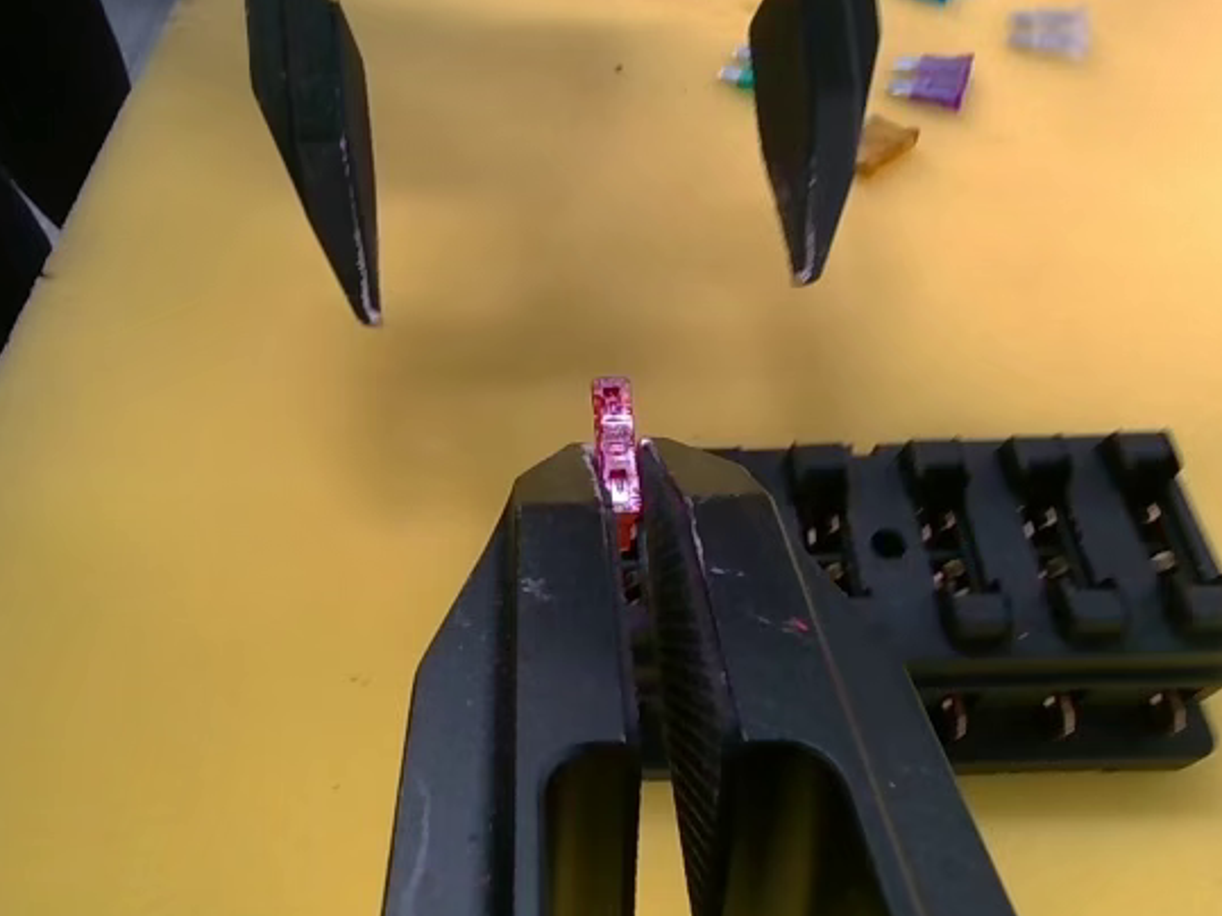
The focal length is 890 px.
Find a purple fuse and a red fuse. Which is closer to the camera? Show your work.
Purple fuse: at (935, 80), depth ≈ 22.1 cm
Red fuse: at (617, 459), depth ≈ 10.1 cm
Comparison: 10.1 < 22.1
Answer: red fuse
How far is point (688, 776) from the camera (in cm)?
6.8
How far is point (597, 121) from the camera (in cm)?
22.3
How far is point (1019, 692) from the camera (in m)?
0.120
